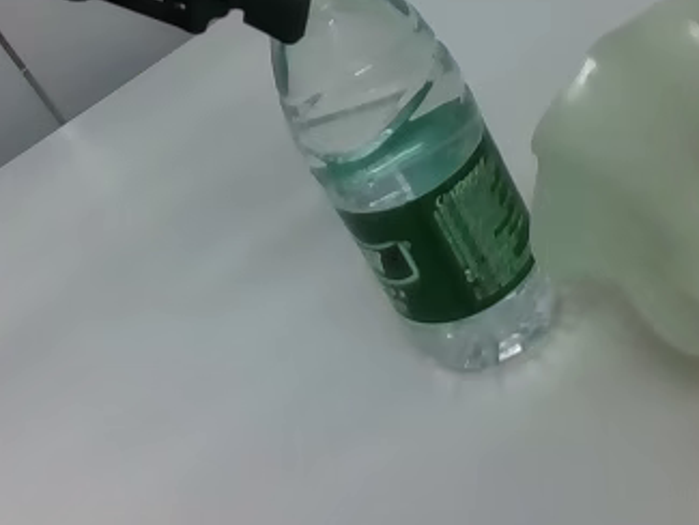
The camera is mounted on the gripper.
Range to the surface at (x=319, y=82)? Give it in millimeters. Number only. 405
distance camera the surface at (x=145, y=506)
Give it in millimeters. Number only. 506
Looking at this photo, what's the depth of the surface at (x=29, y=450)? Give it in millimeters. Number only. 571
Would you say the surface at (x=297, y=487) lies more than 800 mm from where the camera is? no
how much farther is the surface at (x=16, y=65) compared to the surface at (x=323, y=308)
Give it in millimeters. Number only. 289
What's the camera depth reading for the surface at (x=349, y=61)? Give it in millimeters. Number only. 401
